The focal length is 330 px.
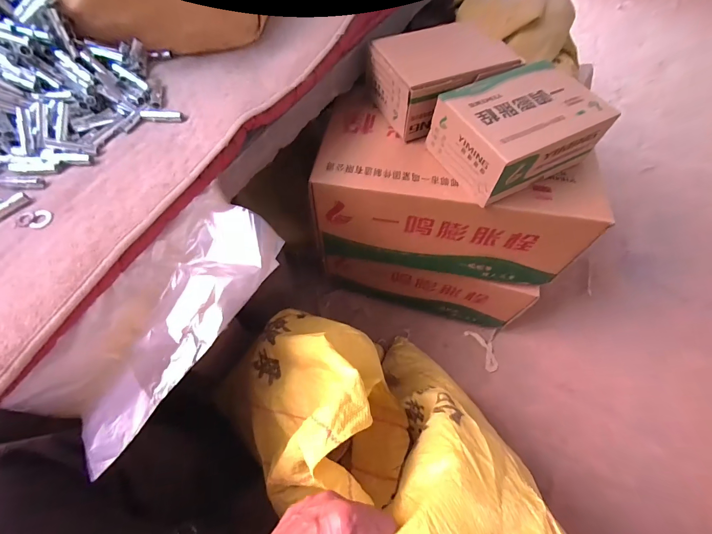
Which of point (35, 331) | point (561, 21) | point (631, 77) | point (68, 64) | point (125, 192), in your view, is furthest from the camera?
point (631, 77)

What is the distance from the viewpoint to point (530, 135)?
1.222 feet

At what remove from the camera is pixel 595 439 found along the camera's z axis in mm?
615

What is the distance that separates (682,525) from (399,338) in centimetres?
54.7

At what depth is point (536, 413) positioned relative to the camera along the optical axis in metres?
0.650

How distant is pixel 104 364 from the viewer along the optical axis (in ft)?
0.989

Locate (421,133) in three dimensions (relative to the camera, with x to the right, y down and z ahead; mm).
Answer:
(91, -186, 461)

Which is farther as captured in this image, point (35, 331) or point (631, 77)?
point (631, 77)

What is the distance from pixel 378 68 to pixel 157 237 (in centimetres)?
36.1

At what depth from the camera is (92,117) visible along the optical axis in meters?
0.353

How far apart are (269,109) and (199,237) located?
0.169 metres

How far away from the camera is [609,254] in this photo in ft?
2.463

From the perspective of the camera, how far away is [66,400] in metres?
0.289

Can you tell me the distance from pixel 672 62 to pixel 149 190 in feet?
5.124

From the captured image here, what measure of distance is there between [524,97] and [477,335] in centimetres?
46.8

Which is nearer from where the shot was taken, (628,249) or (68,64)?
(68,64)

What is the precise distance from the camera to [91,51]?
373 millimetres

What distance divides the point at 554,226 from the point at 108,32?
0.585 m

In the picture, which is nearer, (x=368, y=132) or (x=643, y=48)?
(x=368, y=132)

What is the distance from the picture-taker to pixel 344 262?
637mm

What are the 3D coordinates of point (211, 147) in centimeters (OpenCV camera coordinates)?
(-14.9, -12.4, 34.1)

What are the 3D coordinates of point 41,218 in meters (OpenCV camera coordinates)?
(-0.288, -0.045, 0.303)

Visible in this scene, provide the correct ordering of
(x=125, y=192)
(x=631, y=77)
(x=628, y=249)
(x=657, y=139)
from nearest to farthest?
1. (x=125, y=192)
2. (x=628, y=249)
3. (x=657, y=139)
4. (x=631, y=77)
